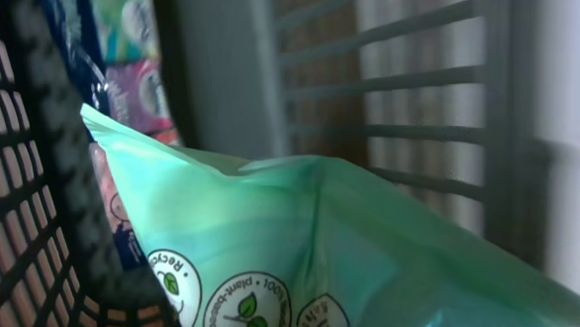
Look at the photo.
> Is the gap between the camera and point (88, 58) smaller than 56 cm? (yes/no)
yes
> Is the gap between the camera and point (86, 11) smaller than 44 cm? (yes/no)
yes
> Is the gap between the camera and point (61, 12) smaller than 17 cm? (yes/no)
no
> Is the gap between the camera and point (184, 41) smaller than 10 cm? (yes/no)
no
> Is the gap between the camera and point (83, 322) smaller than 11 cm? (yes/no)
no
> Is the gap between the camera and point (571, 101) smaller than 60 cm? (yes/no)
yes
